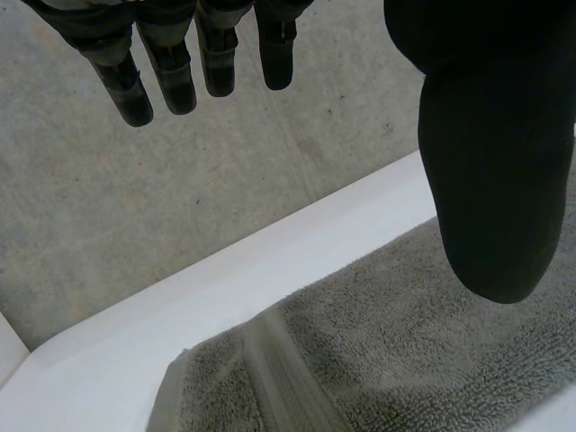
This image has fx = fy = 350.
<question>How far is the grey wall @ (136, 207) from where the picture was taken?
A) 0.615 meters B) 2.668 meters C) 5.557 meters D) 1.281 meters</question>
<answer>A)</answer>
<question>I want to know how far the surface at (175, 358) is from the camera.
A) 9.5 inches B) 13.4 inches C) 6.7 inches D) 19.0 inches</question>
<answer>B)</answer>
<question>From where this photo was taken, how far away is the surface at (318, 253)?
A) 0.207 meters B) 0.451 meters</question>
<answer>B)</answer>
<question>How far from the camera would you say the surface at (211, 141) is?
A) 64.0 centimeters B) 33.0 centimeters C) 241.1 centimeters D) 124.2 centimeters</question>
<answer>A)</answer>
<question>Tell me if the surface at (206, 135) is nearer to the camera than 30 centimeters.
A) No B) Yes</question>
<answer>A)</answer>
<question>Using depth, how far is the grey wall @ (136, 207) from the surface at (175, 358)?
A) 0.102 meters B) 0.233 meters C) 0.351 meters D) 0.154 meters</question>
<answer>C)</answer>
